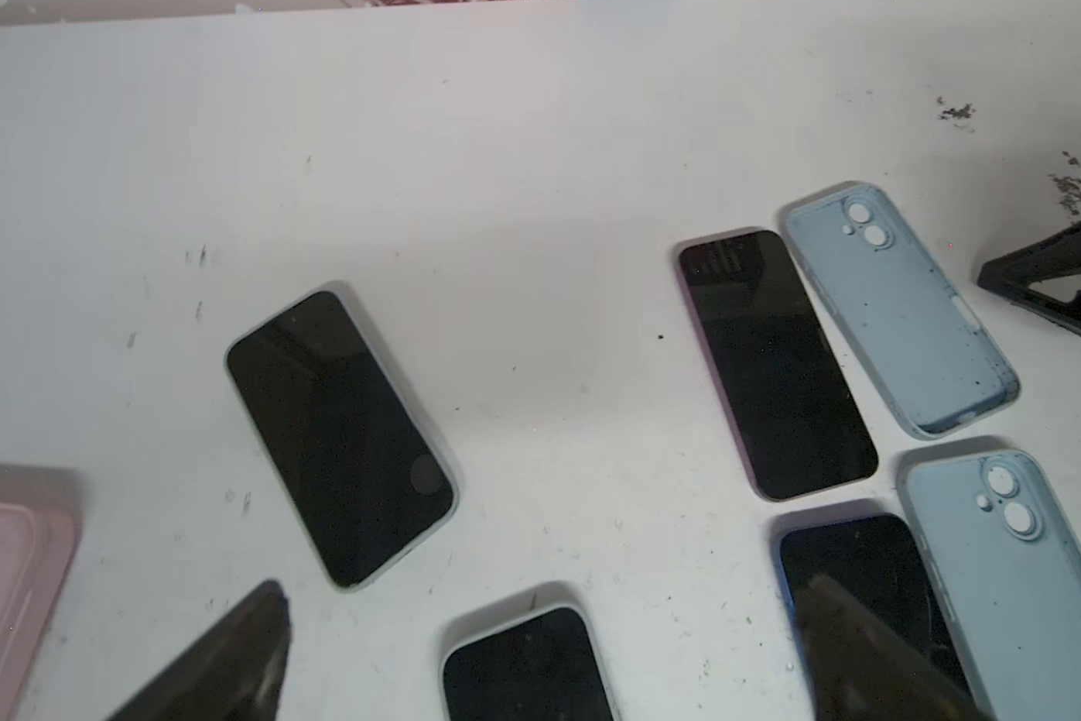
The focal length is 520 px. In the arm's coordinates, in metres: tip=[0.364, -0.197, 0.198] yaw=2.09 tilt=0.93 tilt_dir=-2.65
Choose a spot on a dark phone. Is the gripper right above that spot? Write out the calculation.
Dark phone: pixel (366, 481)
Going straight down, the gripper lands at: (526, 593)
Gap right in the picture ≈ -0.084 m
Gap up in the picture ≈ 0.049 m
Picture right, in the arm's axes = (cos(yaw), sin(yaw)) = (cos(2.09), sin(2.09)) = (-0.496, 0.868)
Picture up, in the arm's axes = (-sin(yaw), cos(yaw)) = (-0.868, -0.496)
Move = gap right × picture right + gap up × picture up = -0.084 × (-0.496, 0.868) + 0.049 × (-0.868, -0.496) = (-0.001, -0.097) m
Goal = tip + move = (0.364, -0.197) + (-0.001, -0.097) = (0.363, -0.294) m
Length of the move = √((-0.001)² + (-0.097)²) = 0.097 m
Lined up (within 0.02 m)? 0.097 ≥ 0.02, so no
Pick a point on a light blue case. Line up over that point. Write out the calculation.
Light blue case: pixel (923, 345)
Going straight down, the gripper lands at: (526, 593)
Gap right in the picture ≈ 0.237 m
Gap up in the picture ≈ 0.125 m
Picture right, in the arm's axes = (cos(yaw), sin(yaw)) = (cos(2.09), sin(2.09)) = (-0.496, 0.868)
Picture up, in the arm's axes = (-sin(yaw), cos(yaw)) = (-0.868, -0.496)
Move = gap right × picture right + gap up × picture up = 0.237 × (-0.496, 0.868) + 0.125 × (-0.868, -0.496) = (-0.226, 0.144) m
Goal = tip + move = (0.364, -0.197) + (-0.226, 0.144) = (0.138, -0.053) m
Length of the move = √((-0.226)² + 0.144²) = 0.268 m
Lined up already (within 0.02 m)? 0.268 ≥ 0.02, so no
